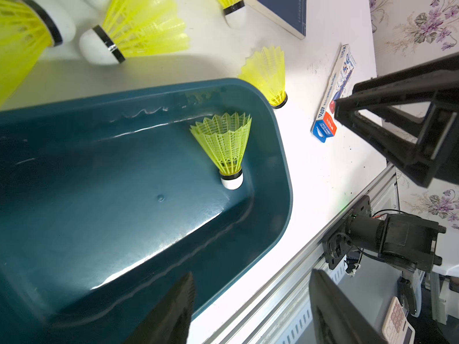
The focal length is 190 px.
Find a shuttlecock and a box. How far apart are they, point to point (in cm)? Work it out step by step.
Shuttlecock: pixel (142, 29), depth ≈ 15.2 cm
Box: pixel (324, 128), depth ≈ 35.4 cm
Gap across the image ≈ 21.8 cm
Depth gap = 35.4 - 15.2 = 20.2 cm
Distance = sqrt(gap across the image^2 + depth gap^2) = sqrt(21.8^2 + 20.2^2) = 29.7 cm
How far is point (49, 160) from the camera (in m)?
0.147
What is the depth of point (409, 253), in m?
0.328
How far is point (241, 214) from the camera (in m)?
0.249
